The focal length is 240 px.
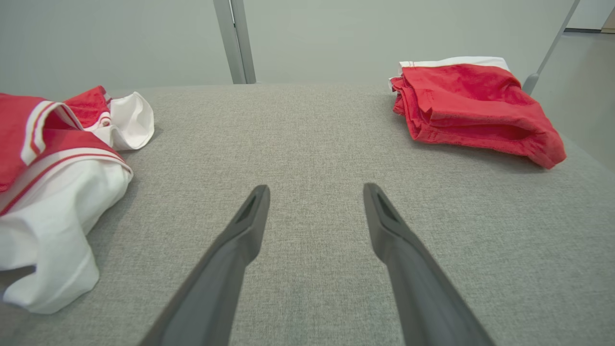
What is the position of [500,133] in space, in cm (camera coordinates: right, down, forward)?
(18.1, -3.7, 21.6)

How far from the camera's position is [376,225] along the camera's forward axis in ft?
0.28

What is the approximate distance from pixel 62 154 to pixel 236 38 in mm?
573

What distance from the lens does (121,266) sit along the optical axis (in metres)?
0.17

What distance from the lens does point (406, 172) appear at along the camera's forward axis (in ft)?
0.72

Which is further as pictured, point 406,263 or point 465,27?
point 465,27

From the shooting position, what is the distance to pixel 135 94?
0.26 m

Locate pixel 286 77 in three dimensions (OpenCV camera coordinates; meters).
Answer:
(-0.059, -0.286, 0.709)

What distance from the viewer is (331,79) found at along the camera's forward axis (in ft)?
2.36

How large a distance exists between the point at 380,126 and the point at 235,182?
17.6cm

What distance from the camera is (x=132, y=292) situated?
154 mm

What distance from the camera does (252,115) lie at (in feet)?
0.99

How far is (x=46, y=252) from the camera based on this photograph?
5.33 inches

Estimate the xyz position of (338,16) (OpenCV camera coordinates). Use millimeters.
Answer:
(85, -406, 608)

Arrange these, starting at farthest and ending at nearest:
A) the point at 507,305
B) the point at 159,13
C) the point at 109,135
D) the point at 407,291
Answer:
1. the point at 159,13
2. the point at 109,135
3. the point at 507,305
4. the point at 407,291

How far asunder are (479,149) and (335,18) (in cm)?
53.8

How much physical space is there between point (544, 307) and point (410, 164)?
0.14m

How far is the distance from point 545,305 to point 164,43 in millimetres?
832

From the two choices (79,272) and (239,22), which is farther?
(239,22)

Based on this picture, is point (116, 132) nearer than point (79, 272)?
No

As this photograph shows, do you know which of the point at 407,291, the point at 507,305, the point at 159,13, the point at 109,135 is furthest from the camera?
the point at 159,13

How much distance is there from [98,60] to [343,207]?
826 mm

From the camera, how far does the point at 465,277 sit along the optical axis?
15.5cm
